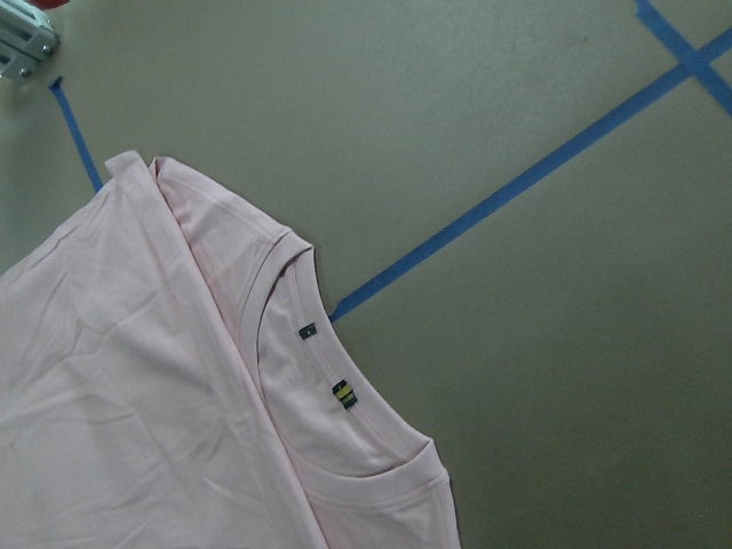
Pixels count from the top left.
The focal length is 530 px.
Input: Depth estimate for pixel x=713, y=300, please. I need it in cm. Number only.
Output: 27.9
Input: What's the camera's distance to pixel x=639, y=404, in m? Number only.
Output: 0.286
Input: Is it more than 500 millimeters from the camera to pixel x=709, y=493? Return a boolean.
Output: False
